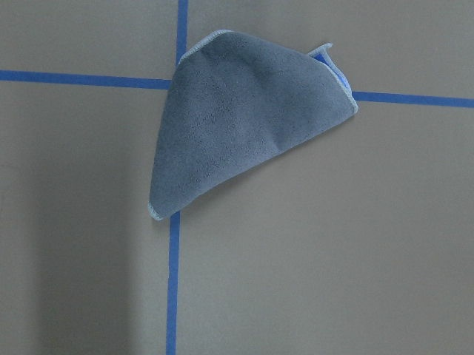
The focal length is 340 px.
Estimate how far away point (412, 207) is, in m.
0.384
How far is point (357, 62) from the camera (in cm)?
37.6
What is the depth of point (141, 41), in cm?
35.0
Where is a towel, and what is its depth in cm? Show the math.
Pixel: (244, 126)
Edge pixels: (157, 142), (326, 51)
Apparent size = sqrt((326 - 157)^2 + (142 - 51)^2) = 192 px
True size: about 20.5 cm
Distance from the camera = focal length * true size / apparent size = 340 * 20.5 / 192 = 36.3 cm
